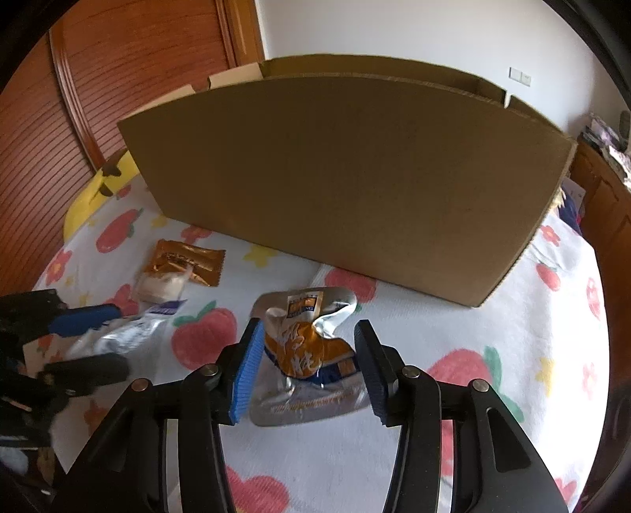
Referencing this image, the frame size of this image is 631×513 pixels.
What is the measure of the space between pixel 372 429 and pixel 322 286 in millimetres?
88

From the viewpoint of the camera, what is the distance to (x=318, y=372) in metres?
0.107

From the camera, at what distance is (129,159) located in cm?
45.3

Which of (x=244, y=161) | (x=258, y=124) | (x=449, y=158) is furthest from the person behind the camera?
(x=244, y=161)

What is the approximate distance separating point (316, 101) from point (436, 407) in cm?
11.3

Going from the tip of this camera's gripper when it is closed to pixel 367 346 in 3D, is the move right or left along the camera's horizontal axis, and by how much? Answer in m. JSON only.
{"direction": "right", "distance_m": 0.022}

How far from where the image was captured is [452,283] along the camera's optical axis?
124mm

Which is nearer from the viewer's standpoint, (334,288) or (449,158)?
(449,158)

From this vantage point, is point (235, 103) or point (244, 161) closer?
point (235, 103)

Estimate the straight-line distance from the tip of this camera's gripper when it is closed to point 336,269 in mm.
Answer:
49

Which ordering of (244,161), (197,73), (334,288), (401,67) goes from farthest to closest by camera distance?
(197,73), (401,67), (334,288), (244,161)

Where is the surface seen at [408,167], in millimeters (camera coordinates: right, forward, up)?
(39, 85, 37)

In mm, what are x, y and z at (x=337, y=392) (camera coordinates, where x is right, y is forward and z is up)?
(13, 101, -61)

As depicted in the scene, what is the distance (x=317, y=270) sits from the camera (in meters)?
0.164

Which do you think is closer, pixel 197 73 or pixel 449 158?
pixel 449 158

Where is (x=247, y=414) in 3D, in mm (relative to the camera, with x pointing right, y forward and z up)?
(-32, 107, -81)

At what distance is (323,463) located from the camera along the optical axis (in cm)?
8.8

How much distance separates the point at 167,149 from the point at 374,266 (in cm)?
16.2

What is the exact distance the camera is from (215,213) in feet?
0.578

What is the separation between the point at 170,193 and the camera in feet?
0.603

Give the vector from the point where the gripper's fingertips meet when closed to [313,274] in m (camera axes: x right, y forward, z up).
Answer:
(0.002, 0.033, 0.028)

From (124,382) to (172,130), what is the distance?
6.77 inches

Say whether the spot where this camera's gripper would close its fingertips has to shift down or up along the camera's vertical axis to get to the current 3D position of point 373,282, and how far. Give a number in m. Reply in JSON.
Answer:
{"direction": "up", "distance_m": 0.023}

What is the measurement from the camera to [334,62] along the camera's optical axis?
0.225 meters

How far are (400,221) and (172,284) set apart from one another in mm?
150

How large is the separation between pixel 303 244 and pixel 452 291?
0.100 metres

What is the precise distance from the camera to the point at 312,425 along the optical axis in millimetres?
102
